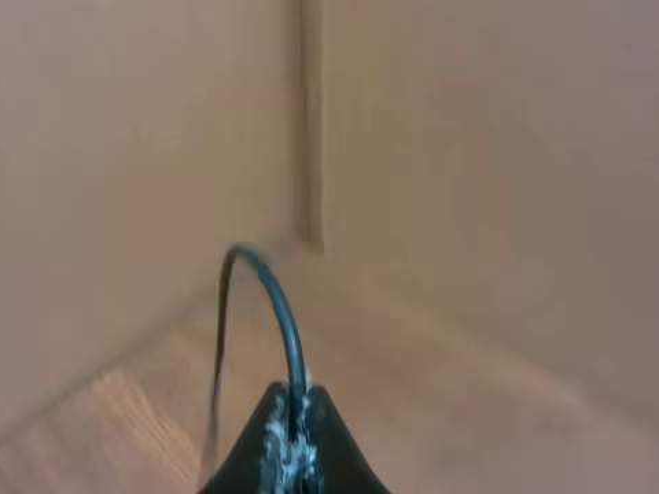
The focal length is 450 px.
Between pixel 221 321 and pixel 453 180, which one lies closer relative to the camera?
pixel 453 180

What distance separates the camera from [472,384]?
587 mm

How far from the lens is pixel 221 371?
1.980 ft

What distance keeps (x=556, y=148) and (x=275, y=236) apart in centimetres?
47.6

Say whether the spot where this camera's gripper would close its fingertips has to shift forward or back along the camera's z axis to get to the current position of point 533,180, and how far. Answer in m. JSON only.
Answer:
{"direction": "forward", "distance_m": 0.392}

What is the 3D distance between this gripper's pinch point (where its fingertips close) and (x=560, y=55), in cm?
44.4

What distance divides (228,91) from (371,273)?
0.355 metres

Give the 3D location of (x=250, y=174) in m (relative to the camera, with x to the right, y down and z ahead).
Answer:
(-0.124, -0.113, 0.692)

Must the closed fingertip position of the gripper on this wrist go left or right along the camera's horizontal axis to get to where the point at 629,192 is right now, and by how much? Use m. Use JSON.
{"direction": "right", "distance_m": 0.287}

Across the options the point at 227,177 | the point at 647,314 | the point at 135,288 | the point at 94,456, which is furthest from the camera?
the point at 227,177

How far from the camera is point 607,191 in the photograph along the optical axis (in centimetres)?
44.4

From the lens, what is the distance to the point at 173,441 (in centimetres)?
52.3

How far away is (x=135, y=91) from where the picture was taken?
0.499m

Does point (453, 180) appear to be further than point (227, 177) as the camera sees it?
No

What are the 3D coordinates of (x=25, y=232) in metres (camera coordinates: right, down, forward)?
(-0.329, -0.016, 0.461)

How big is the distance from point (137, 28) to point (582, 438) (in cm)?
68.6

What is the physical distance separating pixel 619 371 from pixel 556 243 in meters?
0.166

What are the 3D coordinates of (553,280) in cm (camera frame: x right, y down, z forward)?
(25.5, 3.8, 52.3)

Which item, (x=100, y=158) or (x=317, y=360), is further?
(x=317, y=360)

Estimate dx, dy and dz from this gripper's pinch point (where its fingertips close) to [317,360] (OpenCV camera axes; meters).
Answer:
(-0.010, 0.123, 0.525)

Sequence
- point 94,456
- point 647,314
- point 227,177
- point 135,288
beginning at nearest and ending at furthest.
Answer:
1. point 647,314
2. point 94,456
3. point 135,288
4. point 227,177

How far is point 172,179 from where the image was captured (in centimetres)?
58.3

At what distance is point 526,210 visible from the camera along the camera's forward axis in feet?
1.667

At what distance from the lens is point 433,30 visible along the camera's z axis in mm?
491

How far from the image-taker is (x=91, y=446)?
0.514m

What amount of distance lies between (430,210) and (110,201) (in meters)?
0.405

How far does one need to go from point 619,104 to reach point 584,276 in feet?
0.602
